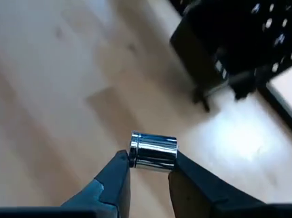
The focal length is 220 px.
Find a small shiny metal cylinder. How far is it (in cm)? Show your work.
Location: (152, 150)
Edges: (130, 149), (177, 155)
Apparent size = √((177 - 130)² + (155 - 149)²) = 47 px
Physical size ≈ 2.0 cm
Depth = focal length · physical size / apparent size = 220 · 2.0 / 47 = 9.4 cm
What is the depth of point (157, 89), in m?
0.30
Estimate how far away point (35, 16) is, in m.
0.26
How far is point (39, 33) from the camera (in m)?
0.26
